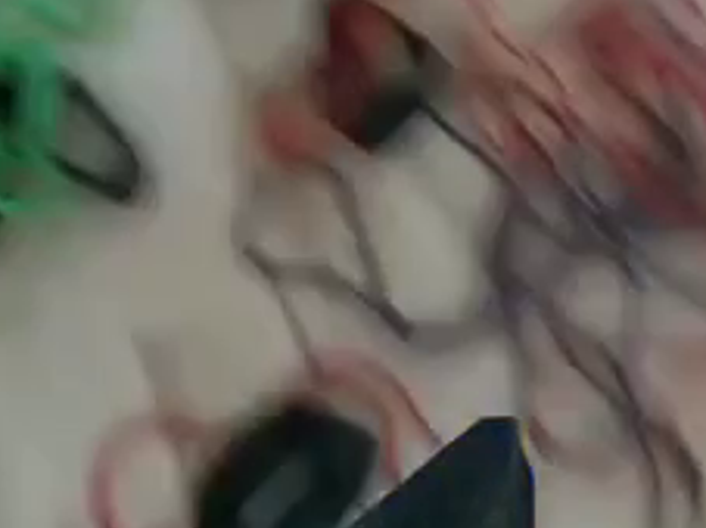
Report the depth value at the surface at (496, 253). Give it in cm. Approximately 28.8 centimeters.
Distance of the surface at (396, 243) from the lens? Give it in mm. Roughly 299 millimeters.
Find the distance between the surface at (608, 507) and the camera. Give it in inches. About 10.1 inches.
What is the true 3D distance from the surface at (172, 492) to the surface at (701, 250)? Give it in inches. I get 6.4 inches.
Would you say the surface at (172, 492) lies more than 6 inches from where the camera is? yes
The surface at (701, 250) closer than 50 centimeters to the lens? yes
